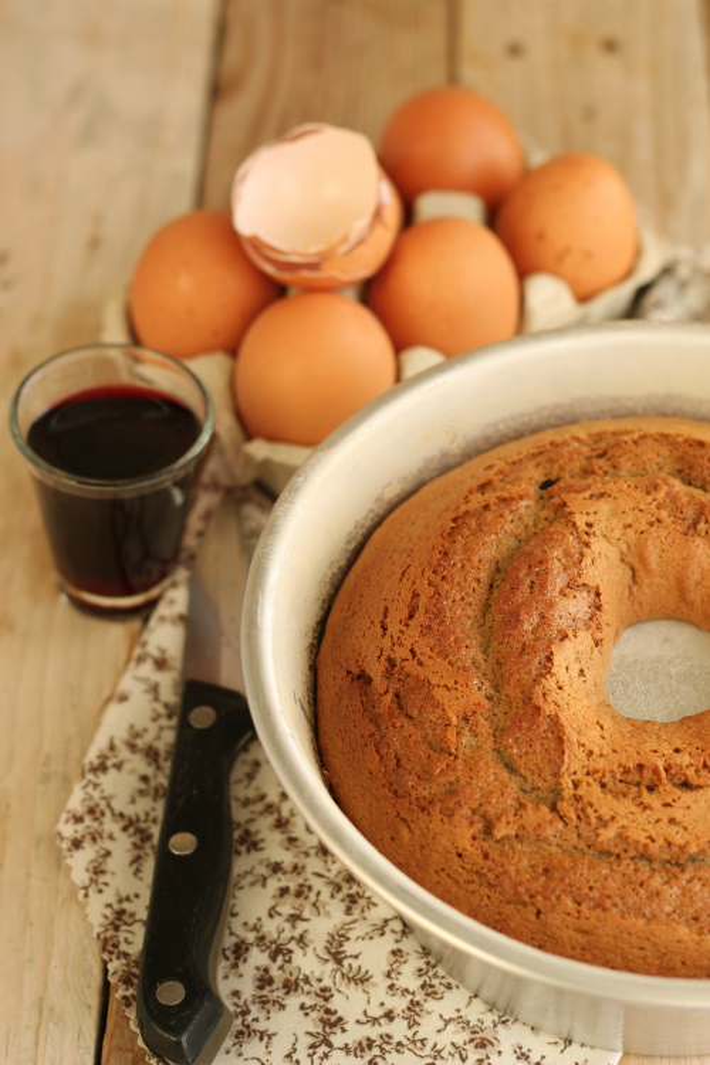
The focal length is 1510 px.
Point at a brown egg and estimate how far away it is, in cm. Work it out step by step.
Location: (310, 367)
Edge pixels: (240, 416), (377, 320)
Size in pixels = √((377 − 240)² + (416 − 320)²) = 167 px
Physical size ≈ 4.6 cm
Depth = focal length × physical size / size in pixels = 1510 × 4.6 / 167 = 41.6 cm
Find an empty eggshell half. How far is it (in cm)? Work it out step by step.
Location: (315, 208)
Edge pixels: (240, 166), (389, 249)
Size in pixels = √((389 − 240)² + (249 − 166)²) = 171 px
Physical size ≈ 4.9 cm
Depth = focal length × physical size / size in pixels = 1510 × 4.9 / 171 = 43.3 cm
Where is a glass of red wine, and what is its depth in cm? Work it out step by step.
Location: (112, 466)
Edge pixels: (107, 344), (118, 611)
Size in pixels = √((118 − 107)² + (611 − 344)²) = 267 px
Physical size ≈ 7.3 cm
Depth = focal length × physical size / size in pixels = 1510 × 7.3 / 267 = 41.3 cm
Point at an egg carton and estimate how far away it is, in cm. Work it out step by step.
Location: (536, 315)
Edge pixels: (216, 401), (668, 247)
Size in pixels = √((668 − 216)² + (401 − 247)²) = 478 px
Physical size ≈ 14.0 cm
Depth = focal length × physical size / size in pixels = 1510 × 14.0 / 478 = 44.2 cm
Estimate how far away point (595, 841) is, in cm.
32.3
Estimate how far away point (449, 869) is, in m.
0.327
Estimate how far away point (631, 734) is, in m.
0.338
